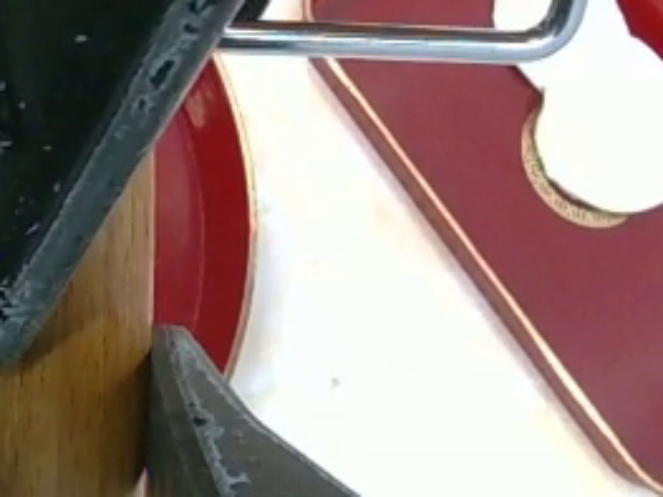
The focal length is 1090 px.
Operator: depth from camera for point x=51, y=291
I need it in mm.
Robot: 104 millimetres
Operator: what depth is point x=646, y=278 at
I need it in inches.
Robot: 18.1 inches
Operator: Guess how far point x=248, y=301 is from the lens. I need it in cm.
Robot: 36.8 centimetres
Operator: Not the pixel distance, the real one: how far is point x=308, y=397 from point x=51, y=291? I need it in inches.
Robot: 11.3 inches
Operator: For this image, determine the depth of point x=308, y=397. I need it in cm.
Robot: 38.7 centimetres
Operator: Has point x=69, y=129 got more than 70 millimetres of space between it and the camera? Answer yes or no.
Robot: Yes
